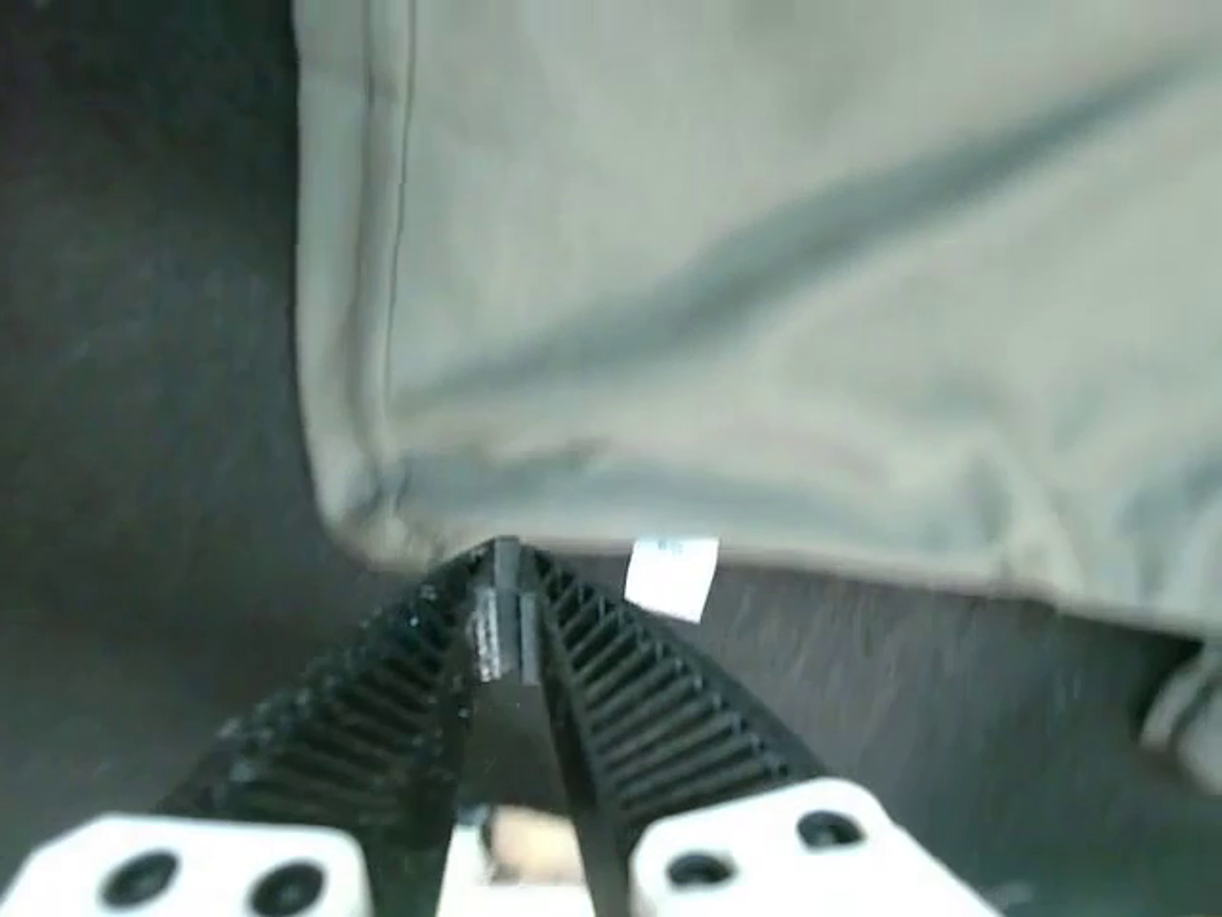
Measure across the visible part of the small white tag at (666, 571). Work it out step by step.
Physical size ≈ 2.0 cm
Edges: (628, 562), (711, 583)
Apparent size = √((711 - 628)² + (583 - 562)²) = 86 px
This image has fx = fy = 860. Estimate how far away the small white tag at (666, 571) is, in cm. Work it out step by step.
Depth = focal length × physical size / apparent size = 860 × 2.0 / 86 = 20.0 cm
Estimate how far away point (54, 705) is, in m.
0.225
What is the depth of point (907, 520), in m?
0.194
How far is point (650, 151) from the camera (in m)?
0.177
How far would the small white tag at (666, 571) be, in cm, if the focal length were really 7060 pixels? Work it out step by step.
Depth = focal length × physical size / apparent size = 7060 × 2.0 / 86 = 164.2 cm
